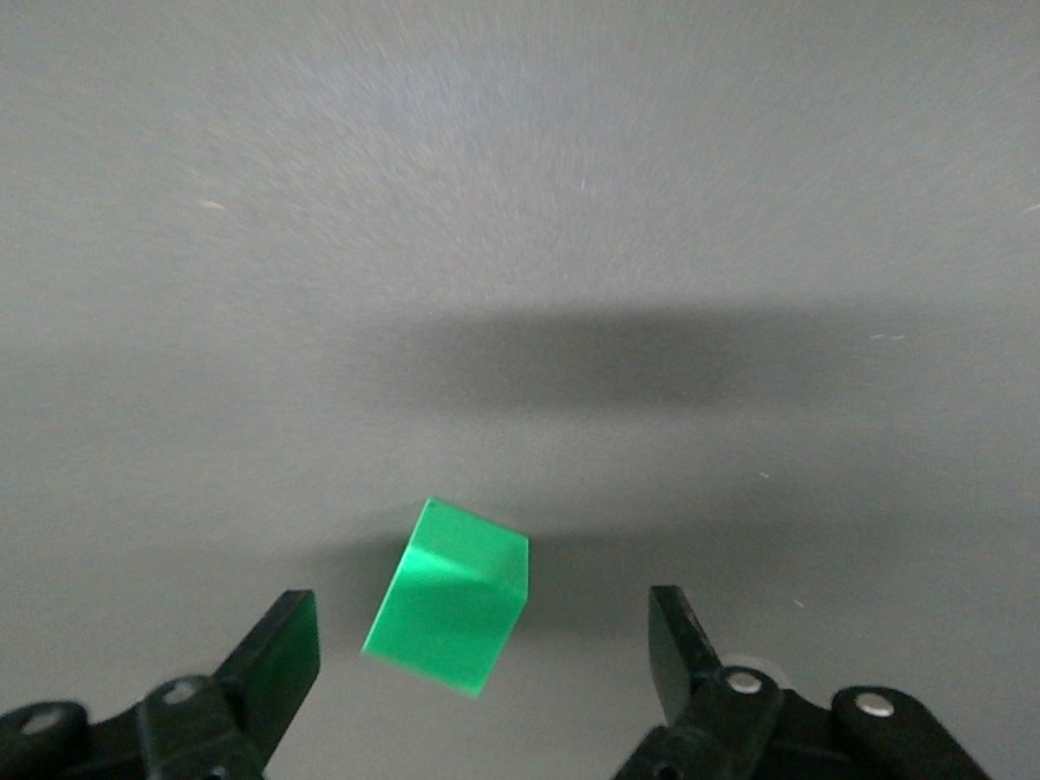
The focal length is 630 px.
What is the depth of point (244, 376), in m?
0.186
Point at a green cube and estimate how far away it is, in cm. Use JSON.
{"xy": [446, 597], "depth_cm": 16.7}
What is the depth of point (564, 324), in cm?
18.2
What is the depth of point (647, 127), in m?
0.169
